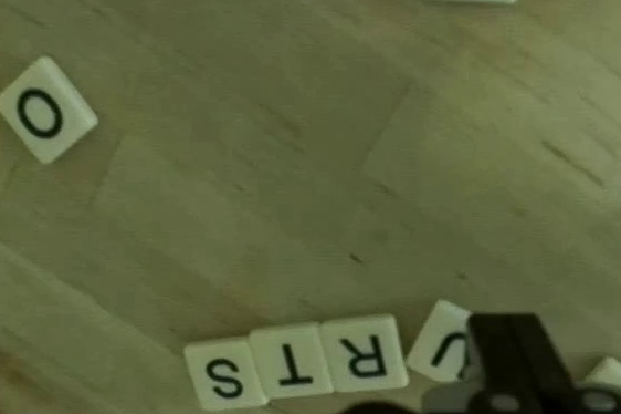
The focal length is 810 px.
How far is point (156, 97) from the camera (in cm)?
18.5
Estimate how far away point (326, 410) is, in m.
0.209
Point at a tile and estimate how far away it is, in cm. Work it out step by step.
Position in the image: (44, 110)
Edges: (19, 77), (73, 144)
Span in the image = √((73 - 19)² + (144 - 77)²) = 86 px
Real span ≈ 1.9 cm
Distance = focal length × real span / span in the image = 810 × 1.9 / 86 = 17.9 cm
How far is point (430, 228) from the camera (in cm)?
18.3
